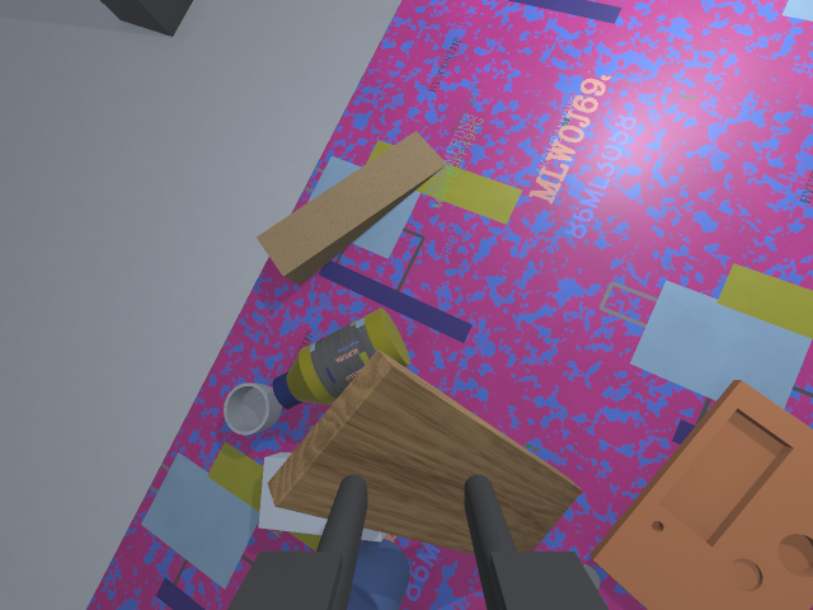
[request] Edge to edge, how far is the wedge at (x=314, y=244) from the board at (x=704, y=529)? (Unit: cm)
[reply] 29.8
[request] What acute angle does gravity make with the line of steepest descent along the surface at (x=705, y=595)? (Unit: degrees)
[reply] 90
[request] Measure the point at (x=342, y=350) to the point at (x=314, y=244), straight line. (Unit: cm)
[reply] 11.1
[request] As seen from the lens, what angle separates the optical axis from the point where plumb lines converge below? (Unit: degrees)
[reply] 16
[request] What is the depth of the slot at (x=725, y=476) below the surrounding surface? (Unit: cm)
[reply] 1.0
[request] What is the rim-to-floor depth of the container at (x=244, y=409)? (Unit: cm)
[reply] 2.0
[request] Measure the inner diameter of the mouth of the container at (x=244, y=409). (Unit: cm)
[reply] 4.0
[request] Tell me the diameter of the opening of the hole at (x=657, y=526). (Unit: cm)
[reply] 0.8
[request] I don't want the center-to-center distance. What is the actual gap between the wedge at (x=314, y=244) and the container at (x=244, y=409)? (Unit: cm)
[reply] 10.0
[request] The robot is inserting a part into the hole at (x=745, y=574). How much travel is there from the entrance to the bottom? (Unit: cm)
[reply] 0.4
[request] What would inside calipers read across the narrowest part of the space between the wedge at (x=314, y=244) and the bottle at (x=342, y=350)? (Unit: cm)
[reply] 6.8
